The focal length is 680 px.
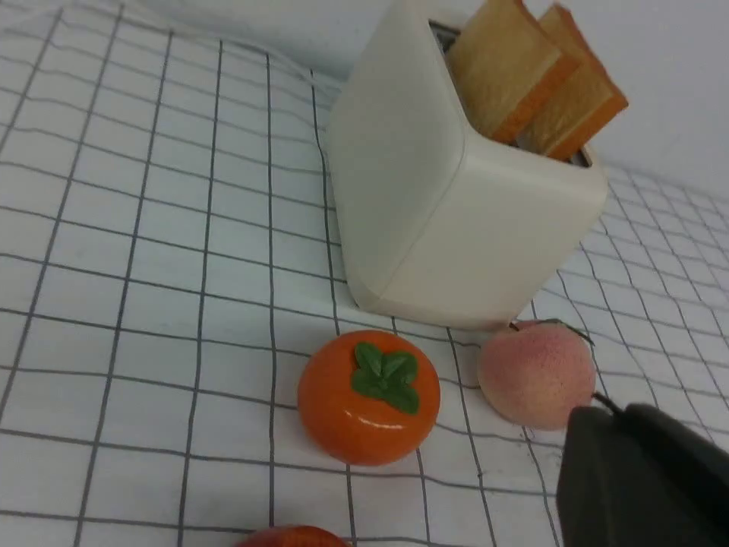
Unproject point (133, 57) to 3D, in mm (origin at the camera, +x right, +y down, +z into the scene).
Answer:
(-213, -199, 632)

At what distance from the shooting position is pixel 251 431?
411 millimetres

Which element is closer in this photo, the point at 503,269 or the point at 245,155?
the point at 503,269

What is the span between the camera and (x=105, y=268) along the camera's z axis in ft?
1.487

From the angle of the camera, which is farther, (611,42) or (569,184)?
(611,42)

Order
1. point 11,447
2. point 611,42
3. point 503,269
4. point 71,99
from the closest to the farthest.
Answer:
point 11,447, point 503,269, point 71,99, point 611,42

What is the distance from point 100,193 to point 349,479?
272 millimetres

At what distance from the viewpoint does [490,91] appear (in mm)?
448

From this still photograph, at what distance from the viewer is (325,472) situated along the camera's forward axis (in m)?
0.415

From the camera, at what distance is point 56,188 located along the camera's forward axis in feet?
1.586

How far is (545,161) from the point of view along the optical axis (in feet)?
1.365

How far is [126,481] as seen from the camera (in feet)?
1.179

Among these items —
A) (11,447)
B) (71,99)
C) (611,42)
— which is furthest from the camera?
(611,42)

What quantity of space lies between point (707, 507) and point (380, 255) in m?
0.383

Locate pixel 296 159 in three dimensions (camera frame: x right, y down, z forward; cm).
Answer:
(-6.2, -10.3, 62.0)

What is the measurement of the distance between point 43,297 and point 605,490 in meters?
0.398

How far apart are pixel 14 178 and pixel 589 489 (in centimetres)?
47.4

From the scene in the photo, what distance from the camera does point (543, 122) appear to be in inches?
17.66

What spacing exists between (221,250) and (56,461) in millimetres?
199

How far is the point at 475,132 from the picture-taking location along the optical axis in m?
0.414

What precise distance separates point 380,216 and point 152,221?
0.549 feet

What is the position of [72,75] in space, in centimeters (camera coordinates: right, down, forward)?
(-24.6, -16.7, 57.6)

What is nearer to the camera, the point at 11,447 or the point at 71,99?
the point at 11,447
